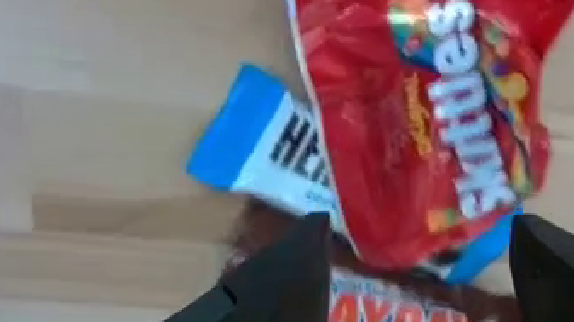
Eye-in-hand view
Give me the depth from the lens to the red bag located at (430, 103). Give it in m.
0.128
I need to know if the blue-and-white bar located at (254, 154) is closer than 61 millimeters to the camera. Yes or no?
no
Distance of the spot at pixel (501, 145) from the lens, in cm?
12.9
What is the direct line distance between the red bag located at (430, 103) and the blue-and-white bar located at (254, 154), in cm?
4.8
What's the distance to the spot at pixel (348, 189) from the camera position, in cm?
14.0
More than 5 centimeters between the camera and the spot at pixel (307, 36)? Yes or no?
yes
